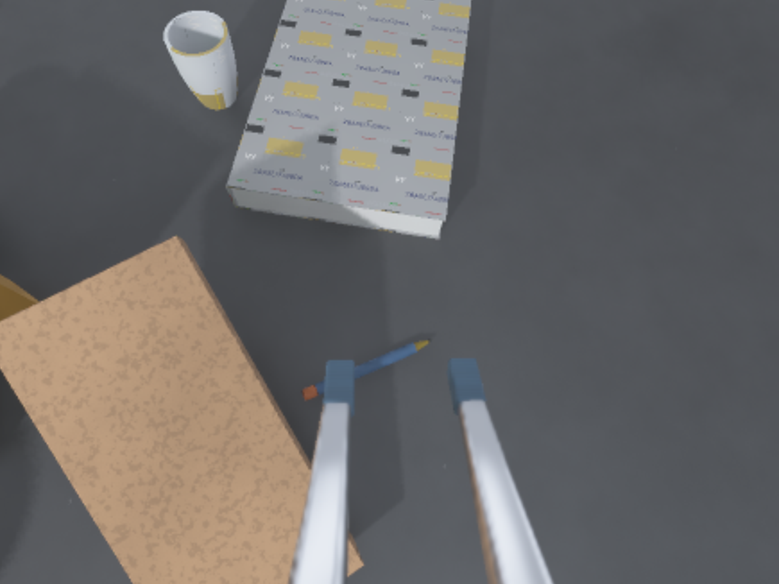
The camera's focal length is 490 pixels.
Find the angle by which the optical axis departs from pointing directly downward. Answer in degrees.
21

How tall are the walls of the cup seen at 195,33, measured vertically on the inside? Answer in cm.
6.1

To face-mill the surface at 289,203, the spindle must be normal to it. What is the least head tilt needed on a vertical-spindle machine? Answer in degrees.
90

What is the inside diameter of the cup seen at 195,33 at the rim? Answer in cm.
4.2

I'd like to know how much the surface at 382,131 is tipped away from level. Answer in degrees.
0

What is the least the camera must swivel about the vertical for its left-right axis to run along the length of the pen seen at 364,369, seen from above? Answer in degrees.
24

